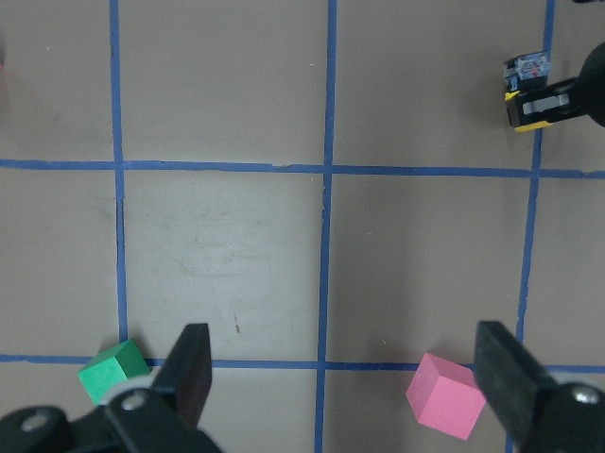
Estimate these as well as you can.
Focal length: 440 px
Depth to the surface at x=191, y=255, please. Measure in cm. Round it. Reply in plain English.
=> The distance between the lens and the surface at x=191, y=255 is 52 cm.
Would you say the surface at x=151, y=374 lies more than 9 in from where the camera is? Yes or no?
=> yes
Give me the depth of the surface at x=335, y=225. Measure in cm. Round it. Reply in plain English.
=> The surface at x=335, y=225 is at a depth of 51 cm.
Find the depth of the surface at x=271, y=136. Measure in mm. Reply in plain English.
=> Measured from the camera, the surface at x=271, y=136 is 500 mm away.
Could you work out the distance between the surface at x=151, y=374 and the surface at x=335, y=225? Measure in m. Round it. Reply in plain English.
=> The real-world distance between the surface at x=151, y=374 and the surface at x=335, y=225 is approximately 0.28 m.
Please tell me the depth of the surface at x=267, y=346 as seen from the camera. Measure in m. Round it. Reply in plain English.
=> The surface at x=267, y=346 lies at roughly 0.53 m from the camera.
